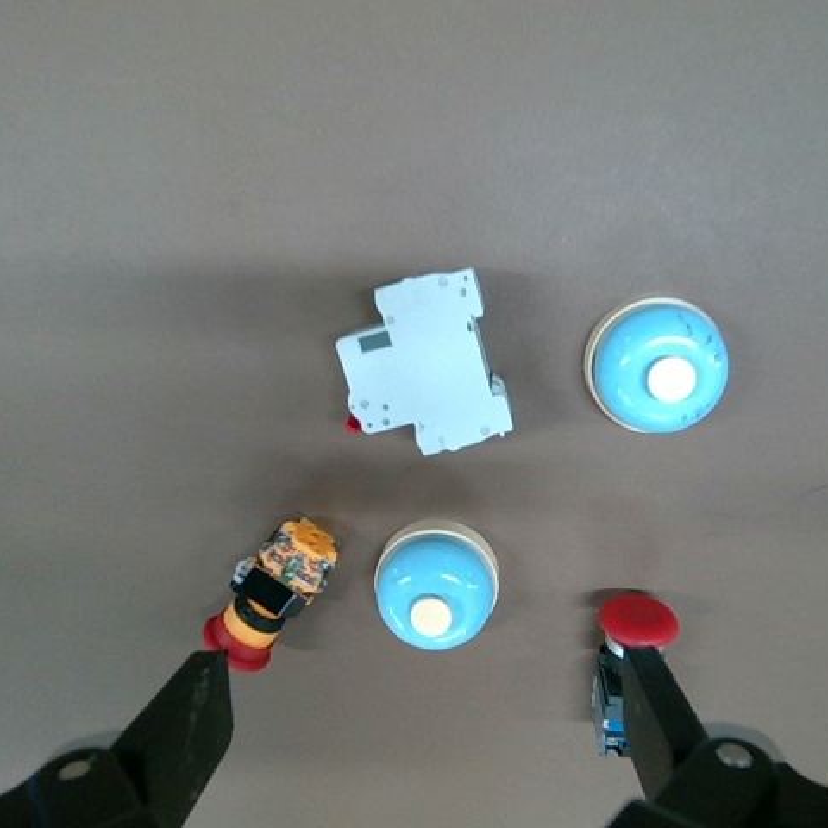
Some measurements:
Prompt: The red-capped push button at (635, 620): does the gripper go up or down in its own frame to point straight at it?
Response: Go down.

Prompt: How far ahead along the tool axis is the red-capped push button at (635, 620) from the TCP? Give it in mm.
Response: It's 156 mm.

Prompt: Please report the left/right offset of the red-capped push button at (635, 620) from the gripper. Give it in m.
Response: Maybe 0.094 m right.

